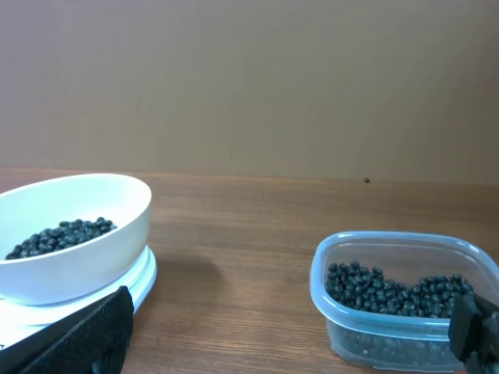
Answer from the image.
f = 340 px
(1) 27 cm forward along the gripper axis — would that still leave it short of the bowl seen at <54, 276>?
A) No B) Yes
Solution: A)
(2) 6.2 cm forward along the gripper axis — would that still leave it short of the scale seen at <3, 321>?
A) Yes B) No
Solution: A)
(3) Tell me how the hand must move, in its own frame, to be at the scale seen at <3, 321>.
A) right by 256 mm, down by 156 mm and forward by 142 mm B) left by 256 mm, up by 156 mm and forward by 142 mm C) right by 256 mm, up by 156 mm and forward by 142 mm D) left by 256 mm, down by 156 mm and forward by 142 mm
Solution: D)
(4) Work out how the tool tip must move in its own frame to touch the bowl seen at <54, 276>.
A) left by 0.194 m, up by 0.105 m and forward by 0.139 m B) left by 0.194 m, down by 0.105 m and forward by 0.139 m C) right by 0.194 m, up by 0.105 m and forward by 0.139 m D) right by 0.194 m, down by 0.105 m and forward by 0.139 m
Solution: B)
